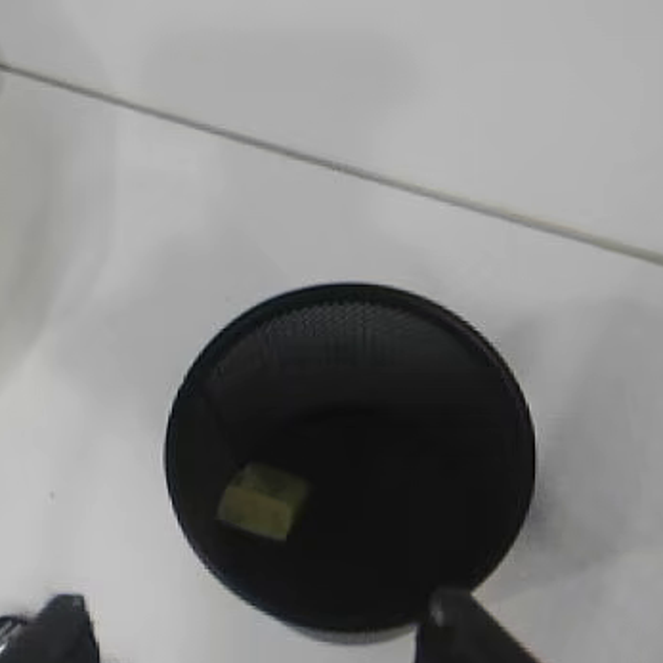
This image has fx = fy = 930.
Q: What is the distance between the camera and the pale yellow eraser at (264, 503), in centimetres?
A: Approx. 27.9 cm
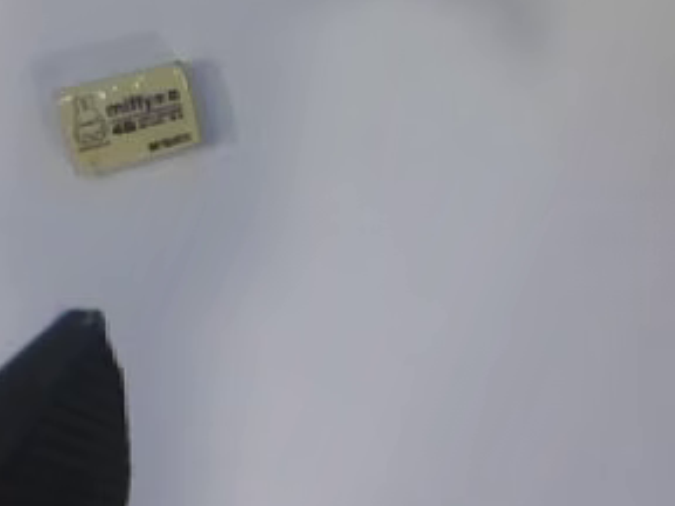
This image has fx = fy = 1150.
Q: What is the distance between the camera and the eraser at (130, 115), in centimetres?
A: Approx. 28.4 cm
